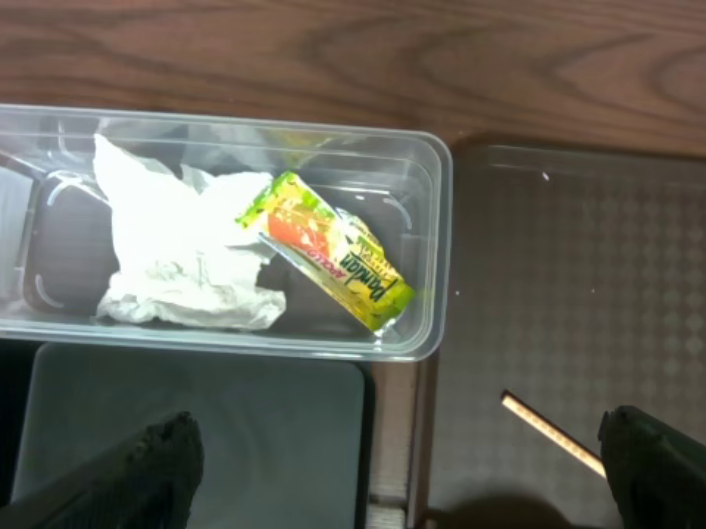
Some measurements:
Does reaching the snack wrapper mean moving the hand left or right?
1. left
2. right
Answer:
1
Forward gap along the gripper's axis between gripper tips and the snack wrapper?
1. 25.6 cm
2. 13.1 cm
Answer:
1
